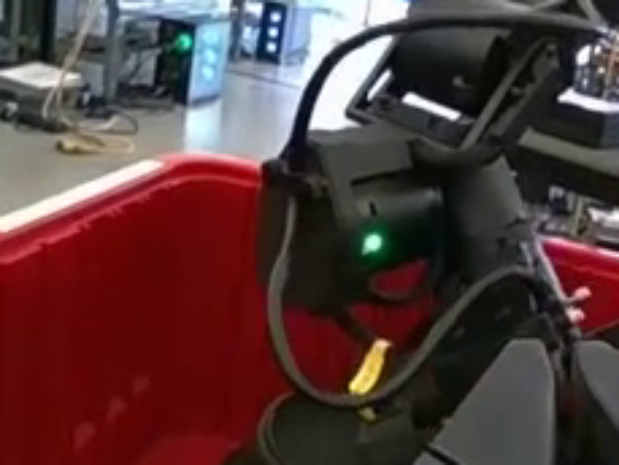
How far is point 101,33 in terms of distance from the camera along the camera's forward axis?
4549 mm

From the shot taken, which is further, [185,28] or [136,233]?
[185,28]

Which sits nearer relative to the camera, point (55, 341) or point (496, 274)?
point (496, 274)

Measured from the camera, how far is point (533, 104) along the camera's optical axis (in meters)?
0.384

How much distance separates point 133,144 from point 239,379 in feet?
11.258

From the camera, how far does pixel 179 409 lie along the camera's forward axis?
61.1 cm

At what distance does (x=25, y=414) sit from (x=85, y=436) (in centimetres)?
6.6

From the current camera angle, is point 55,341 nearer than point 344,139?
No

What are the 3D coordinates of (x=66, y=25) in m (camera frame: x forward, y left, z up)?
(4.535, 1.151, 1.010)

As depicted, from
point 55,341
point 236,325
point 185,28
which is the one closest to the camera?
point 55,341

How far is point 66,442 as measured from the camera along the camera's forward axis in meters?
0.492

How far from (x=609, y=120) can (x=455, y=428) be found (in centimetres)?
113.3

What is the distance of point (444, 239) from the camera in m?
0.403

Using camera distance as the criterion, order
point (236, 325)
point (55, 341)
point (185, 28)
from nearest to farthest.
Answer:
point (55, 341) → point (236, 325) → point (185, 28)

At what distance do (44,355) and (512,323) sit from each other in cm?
23.0

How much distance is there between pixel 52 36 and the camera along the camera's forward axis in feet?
14.602

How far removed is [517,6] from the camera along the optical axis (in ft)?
1.285

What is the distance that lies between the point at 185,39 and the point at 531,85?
178.73 inches

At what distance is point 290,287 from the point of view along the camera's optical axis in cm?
39.9

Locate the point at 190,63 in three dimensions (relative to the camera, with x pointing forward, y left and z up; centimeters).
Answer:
(475.4, 59.4, 88.4)

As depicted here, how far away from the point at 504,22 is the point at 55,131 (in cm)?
379.2

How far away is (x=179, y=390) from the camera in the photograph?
0.607 metres

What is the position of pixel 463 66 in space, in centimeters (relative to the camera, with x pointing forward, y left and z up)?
(39.5, -7.1, 7.6)
